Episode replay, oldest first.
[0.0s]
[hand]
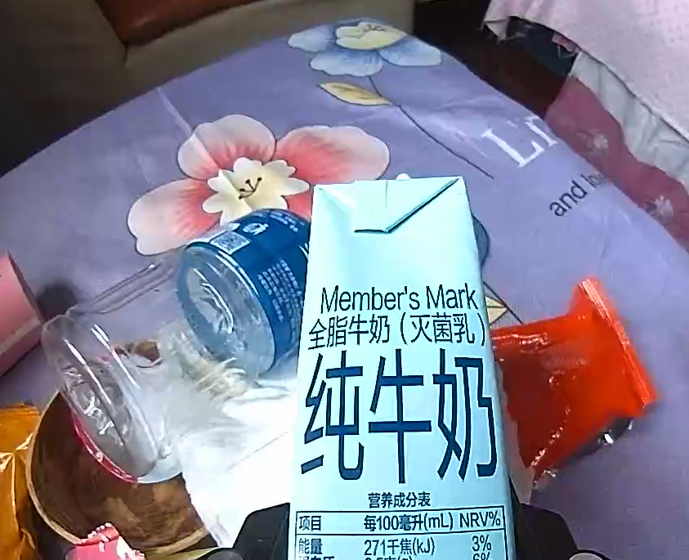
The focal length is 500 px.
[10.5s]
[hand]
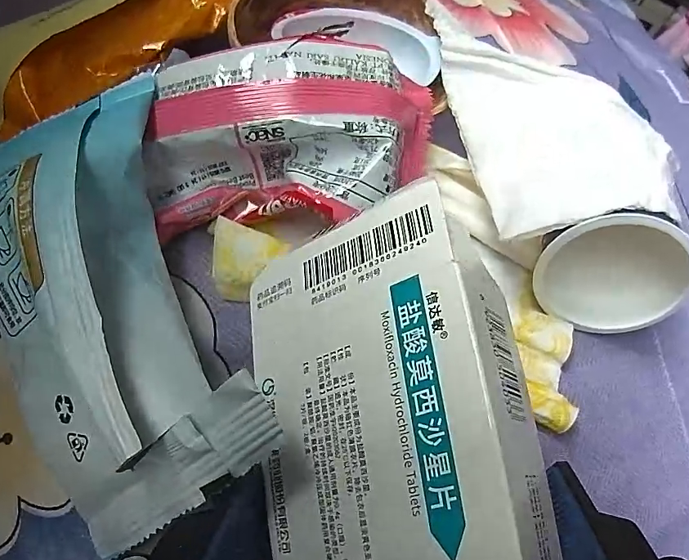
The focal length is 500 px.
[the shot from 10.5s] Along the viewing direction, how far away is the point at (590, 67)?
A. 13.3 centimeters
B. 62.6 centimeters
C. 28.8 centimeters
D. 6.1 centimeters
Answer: C. 28.8 centimeters
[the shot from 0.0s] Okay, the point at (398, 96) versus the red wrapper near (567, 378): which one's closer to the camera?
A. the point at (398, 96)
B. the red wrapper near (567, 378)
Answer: B. the red wrapper near (567, 378)
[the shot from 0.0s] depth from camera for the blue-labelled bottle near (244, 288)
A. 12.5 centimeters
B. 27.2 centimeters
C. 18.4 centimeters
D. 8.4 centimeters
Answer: C. 18.4 centimeters
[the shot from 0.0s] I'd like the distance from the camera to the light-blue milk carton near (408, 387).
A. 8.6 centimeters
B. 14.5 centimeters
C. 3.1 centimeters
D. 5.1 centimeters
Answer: A. 8.6 centimeters
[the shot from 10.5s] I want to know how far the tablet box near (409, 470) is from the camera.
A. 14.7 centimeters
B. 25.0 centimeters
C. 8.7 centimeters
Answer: C. 8.7 centimeters
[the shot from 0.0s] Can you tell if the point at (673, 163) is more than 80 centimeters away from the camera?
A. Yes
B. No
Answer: B. No
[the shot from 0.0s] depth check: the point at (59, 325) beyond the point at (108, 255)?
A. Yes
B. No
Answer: B. No
